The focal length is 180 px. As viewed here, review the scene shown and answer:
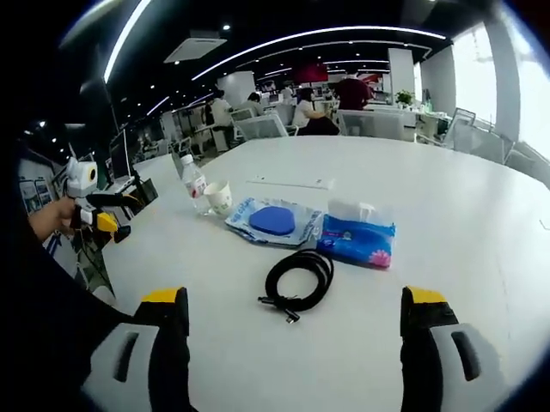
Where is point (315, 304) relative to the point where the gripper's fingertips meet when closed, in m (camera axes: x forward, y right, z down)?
(0.119, 0.028, 0.087)

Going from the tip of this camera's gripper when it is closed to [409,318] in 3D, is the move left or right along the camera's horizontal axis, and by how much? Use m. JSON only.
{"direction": "right", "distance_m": 0.046}

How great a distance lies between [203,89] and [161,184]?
4.201 meters

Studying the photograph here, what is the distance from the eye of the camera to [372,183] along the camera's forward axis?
1.687ft

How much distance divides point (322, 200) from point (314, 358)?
37.7 centimetres

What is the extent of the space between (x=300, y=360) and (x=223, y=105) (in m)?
4.007

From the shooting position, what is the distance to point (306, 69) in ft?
8.705

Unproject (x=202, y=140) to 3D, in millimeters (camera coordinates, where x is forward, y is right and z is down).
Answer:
(4020, -2224, -1781)

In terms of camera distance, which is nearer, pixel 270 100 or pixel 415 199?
pixel 415 199

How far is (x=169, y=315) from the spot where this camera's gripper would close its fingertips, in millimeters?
95

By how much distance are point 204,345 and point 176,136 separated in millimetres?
5478

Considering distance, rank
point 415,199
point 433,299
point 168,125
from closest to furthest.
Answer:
point 433,299, point 415,199, point 168,125

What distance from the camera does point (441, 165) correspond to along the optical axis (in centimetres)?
56.3

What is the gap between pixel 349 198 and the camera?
1.534 ft

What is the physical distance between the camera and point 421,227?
1.088ft

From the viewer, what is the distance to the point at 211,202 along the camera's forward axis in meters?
0.451

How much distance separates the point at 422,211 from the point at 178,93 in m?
6.157

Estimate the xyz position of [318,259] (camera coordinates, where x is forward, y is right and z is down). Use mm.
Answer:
(310, 50, 87)

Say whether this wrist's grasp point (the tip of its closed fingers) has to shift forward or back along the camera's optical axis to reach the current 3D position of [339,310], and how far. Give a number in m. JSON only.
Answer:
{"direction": "forward", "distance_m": 0.110}

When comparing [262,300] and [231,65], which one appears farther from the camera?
[231,65]

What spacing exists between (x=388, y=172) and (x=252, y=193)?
0.470 metres

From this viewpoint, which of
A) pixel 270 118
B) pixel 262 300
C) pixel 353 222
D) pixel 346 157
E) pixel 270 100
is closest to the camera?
pixel 262 300

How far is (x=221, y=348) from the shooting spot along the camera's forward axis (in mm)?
204

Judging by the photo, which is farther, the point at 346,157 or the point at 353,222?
the point at 346,157

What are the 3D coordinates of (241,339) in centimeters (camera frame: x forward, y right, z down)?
(21.7, -7.3, 19.6)

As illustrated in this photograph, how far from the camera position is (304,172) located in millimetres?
638

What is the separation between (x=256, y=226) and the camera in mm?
415
